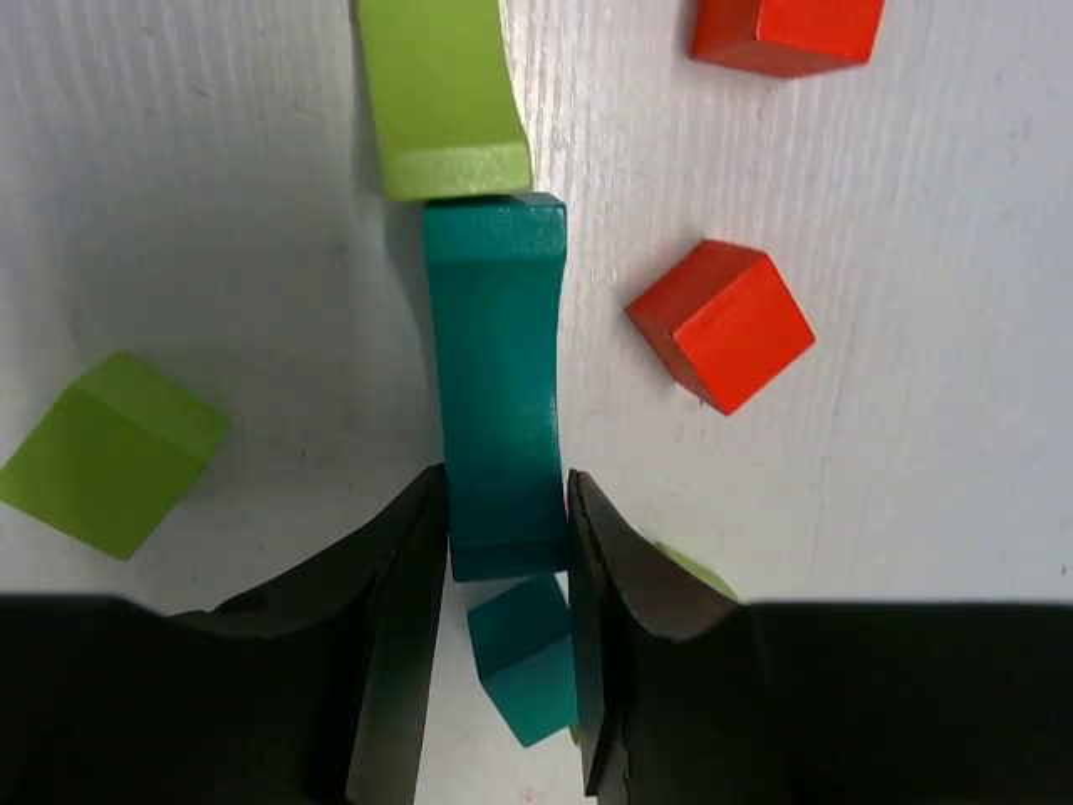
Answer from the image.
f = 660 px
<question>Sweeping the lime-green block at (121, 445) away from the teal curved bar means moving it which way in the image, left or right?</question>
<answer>left</answer>
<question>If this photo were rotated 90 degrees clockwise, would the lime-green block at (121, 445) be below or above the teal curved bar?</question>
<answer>above</answer>
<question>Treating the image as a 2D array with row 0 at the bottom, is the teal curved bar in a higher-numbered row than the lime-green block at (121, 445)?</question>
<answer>yes</answer>
